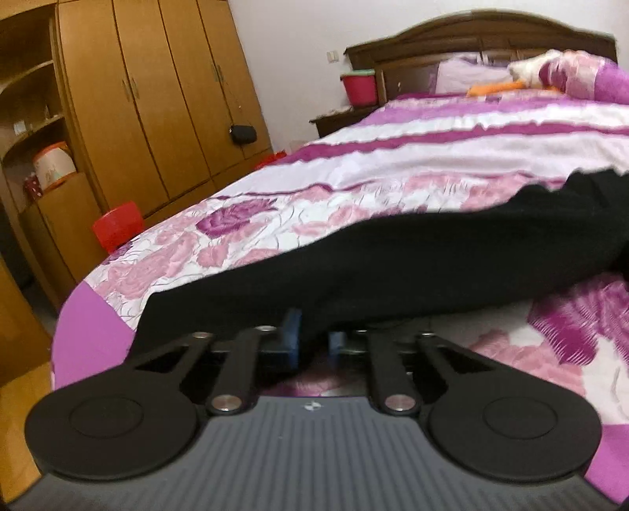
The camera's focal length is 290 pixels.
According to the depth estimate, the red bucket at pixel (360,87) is 1.77 metres from the camera.
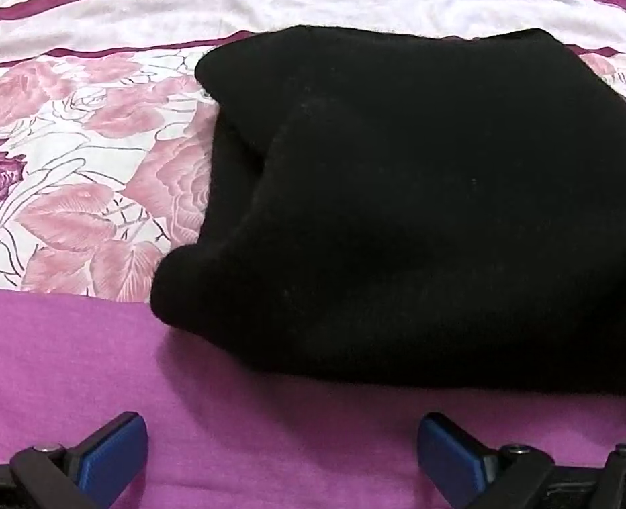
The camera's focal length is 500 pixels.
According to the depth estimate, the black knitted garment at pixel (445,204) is 0.15 metres from the camera.
